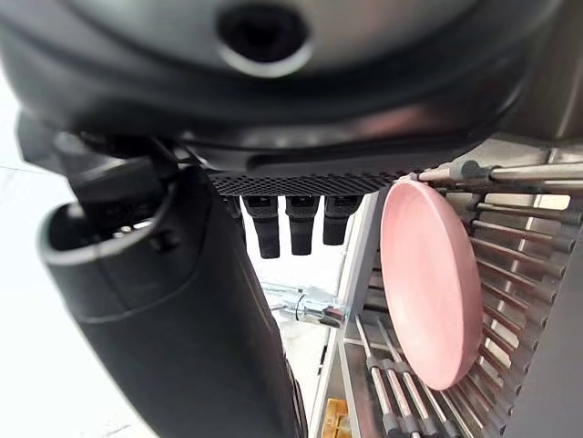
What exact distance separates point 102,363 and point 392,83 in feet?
0.259

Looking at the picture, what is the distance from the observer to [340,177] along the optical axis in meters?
0.086

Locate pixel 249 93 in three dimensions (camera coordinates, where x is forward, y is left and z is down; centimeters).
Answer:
(4.7, 0.7, -2.3)

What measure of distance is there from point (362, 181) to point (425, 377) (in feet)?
0.899

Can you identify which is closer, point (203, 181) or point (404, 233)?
point (203, 181)

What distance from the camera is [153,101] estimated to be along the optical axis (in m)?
0.046

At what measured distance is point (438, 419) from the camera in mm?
275

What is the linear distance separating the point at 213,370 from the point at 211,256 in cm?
2.7

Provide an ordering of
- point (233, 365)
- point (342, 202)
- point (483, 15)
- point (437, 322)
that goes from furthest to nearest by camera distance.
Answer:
1. point (437, 322)
2. point (342, 202)
3. point (233, 365)
4. point (483, 15)

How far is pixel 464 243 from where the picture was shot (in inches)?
8.14

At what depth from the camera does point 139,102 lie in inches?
1.82

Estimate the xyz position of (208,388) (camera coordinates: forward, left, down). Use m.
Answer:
(0.065, 0.019, 0.037)

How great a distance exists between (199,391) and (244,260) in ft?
0.104

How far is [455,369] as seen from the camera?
0.222 meters

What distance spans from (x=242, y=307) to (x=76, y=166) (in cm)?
4.5

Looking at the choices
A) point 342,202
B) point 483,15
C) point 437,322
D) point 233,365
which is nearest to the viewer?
point 483,15

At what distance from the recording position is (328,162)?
0.061 meters

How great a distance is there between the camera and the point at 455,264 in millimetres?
205

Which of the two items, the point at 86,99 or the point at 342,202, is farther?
the point at 342,202

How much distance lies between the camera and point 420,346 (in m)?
0.312

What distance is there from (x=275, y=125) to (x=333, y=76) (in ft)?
0.042

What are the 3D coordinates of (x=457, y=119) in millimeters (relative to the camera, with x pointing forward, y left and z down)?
(53, -32, -21)
